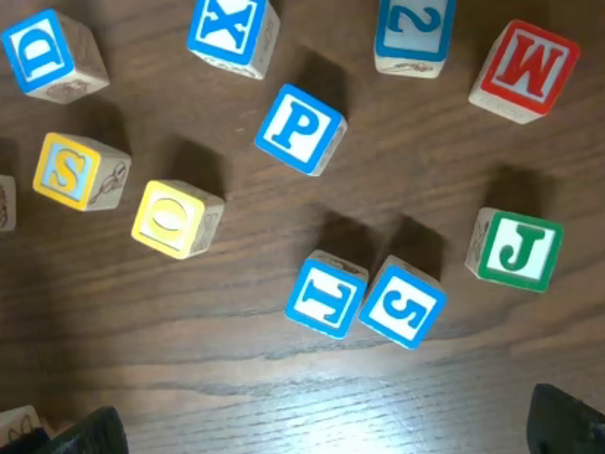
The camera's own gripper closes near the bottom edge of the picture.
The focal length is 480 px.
**Question:** From the end effector's own viewpoint, up or down to point at the red-lettered wooden cube at (x=533, y=58)?
**Answer:** Up

**Question:** Up or down, going by the wrist camera, to point the end effector at the yellow cube at (x=84, y=168)?
**Answer:** Up

**Question:** Is the yellow cube at (x=84, y=168) located at the right of the gripper, in this picture? Write 1 for yes and 0 for no.
**Answer:** 0

